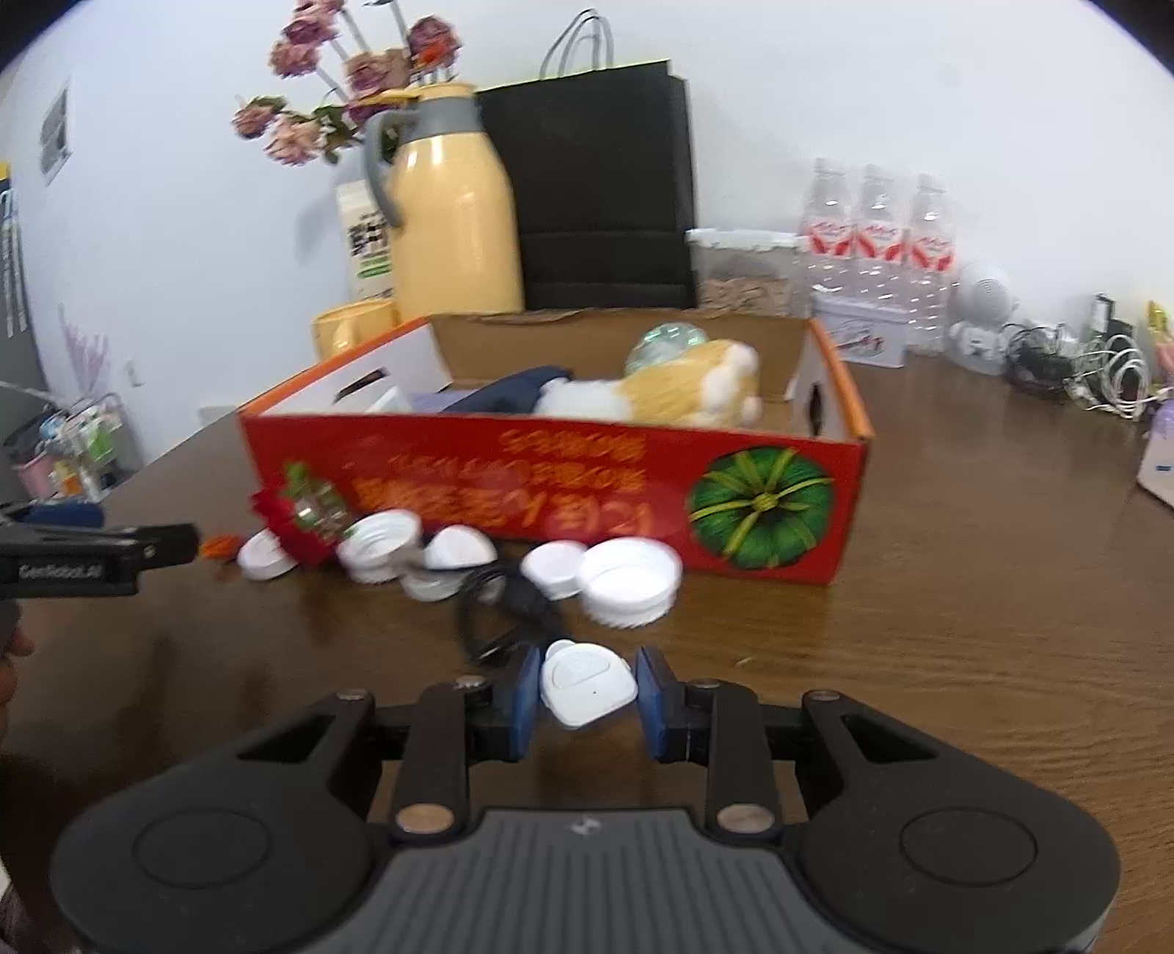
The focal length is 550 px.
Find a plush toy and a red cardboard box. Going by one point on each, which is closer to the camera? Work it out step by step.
Plush toy: pixel (706, 385), depth ~ 24.8 cm
Red cardboard box: pixel (764, 501), depth ~ 21.2 cm
Comparison: 21.2 < 24.8
Answer: red cardboard box
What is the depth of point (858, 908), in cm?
3.9
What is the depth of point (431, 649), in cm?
21.3
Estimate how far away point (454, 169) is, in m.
0.442
